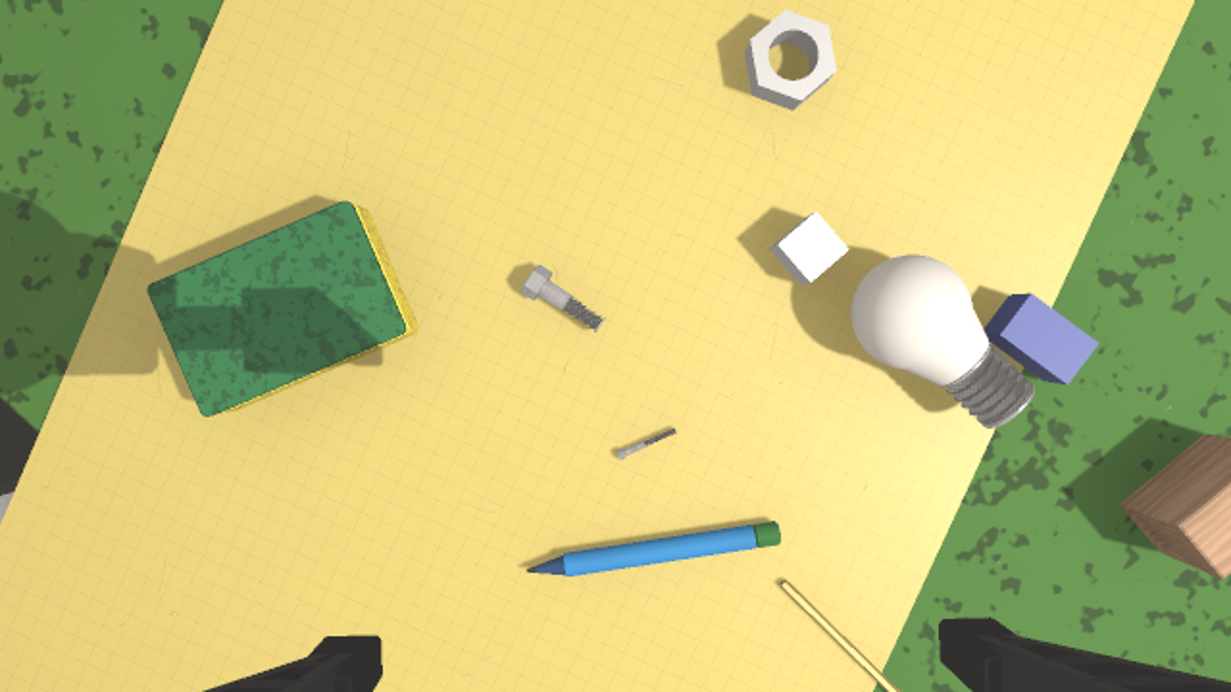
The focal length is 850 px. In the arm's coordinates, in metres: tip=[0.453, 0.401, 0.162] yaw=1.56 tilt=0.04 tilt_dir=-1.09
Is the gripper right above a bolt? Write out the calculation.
Bolt: at (643, 444)
Spot straight below the gripper: (639, 453)
Gap right in the image ≈ 0.002 m
Gap up in the image ≈ 0.005 m
Image right, in the arm's axes = (cos(yaw), sin(yaw)) = (cos(1.56), sin(1.56)) = (0.011, 1.000)
Image up, in the arm's axes = (-sin(yaw), cos(yaw)) = (-1.000, 0.011)
Move = gap right × image right + gap up × image up = 0.002 × (0.011, 1.000) + 0.005 × (-1.000, 0.011) = (-0.005, 0.002) m
Goal = tip + move = (0.453, 0.401) + (-0.005, 0.002) = (0.448, 0.403) m
Length of the move = √((-0.005)² + 0.002²) = 0.005 m
Lined up (within 0.02 m)? 0.005 < 0.02, so yes
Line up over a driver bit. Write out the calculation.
Driver bit: at (837, 637)
Spot straight below the gripper: (639, 453)
Gap right in the image ≈ 0.083 m
Gap up in the image ≈ -0.080 m
Image right, in the arm's axes = (cos(yaw), sin(yaw)) = (cos(1.56), sin(1.56)) = (0.011, 1.000)
Image up, in the arm's axes = (-sin(yaw), cos(yaw)) = (-1.000, 0.011)
Move = gap right × image right + gap up × image up = 0.083 × (0.011, 1.000) + (-0.080) × (-1.000, 0.011) = (0.081, 0.082) m
Goal = tip + move = (0.453, 0.401) + (0.081, 0.082) = (0.534, 0.483) m
Length of the move = √(0.081² + 0.082²) = 0.115 m
Lined up already (within 0.02 m)? 0.115 ≥ 0.02, so no
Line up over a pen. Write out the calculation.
Pen: at (662, 550)
Spot straight below the gripper: (639, 453)
Gap right in the image ≈ 0.009 m
Gap up in the image ≈ -0.039 m
Image right, in the arm's axes = (cos(yaw), sin(yaw)) = (cos(1.56), sin(1.56)) = (0.011, 1.000)
Image up, in the arm's axes = (-sin(yaw), cos(yaw)) = (-1.000, 0.011)
Move = gap right × image right + gap up × image up = 0.009 × (0.011, 1.000) + (-0.039) × (-1.000, 0.011) = (0.039, 0.009) m
Goal = tip + move = (0.453, 0.401) + (0.039, 0.009) = (0.492, 0.410) m
Length of the move = √(0.039² + 0.009²) = 0.040 m
Lined up already (within 0.02 m)? 0.040 ≥ 0.02, so no
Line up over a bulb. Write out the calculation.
Bulb: at (937, 337)
Spot straight below the gripper: (639, 453)
Gap right in the image ≈ 0.112 m
Gap up in the image ≈ 0.049 m
Image right, in the arm's axes = (cos(yaw), sin(yaw)) = (cos(1.56), sin(1.56)) = (0.011, 1.000)
Image up, in the arm's axes = (-sin(yaw), cos(yaw)) = (-1.000, 0.011)
Move = gap right × image right + gap up × image up = 0.112 × (0.011, 1.000) + 0.049 × (-1.000, 0.011) = (-0.048, 0.113) m
Goal = tip + move = (0.453, 0.401) + (-0.048, 0.113) = (0.405, 0.514) m
Length of the move = √((-0.048)² + 0.113²) = 0.123 m
Lined up already (within 0.02 m)? 0.123 ≥ 0.02, so no
